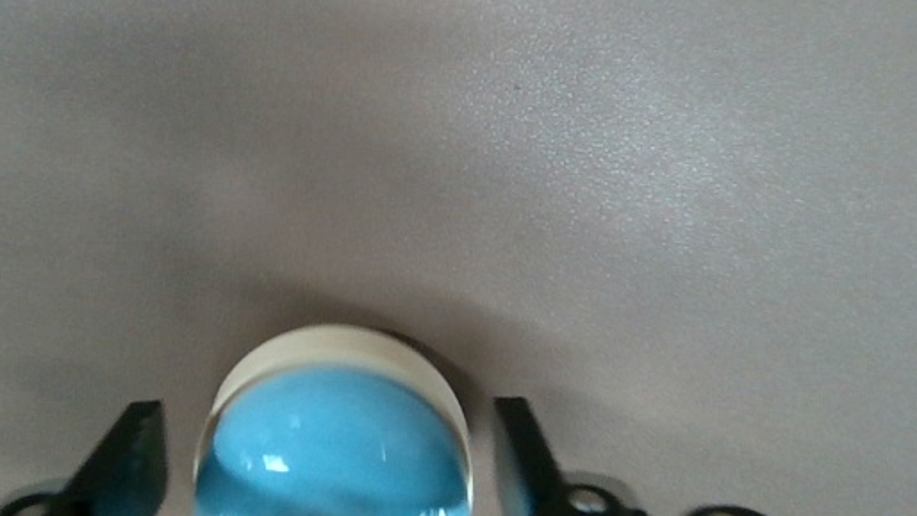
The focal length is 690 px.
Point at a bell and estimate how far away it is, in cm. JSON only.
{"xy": [334, 472], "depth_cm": 13.1}
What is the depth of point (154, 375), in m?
0.166
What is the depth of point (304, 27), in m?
0.155
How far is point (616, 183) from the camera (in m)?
0.156
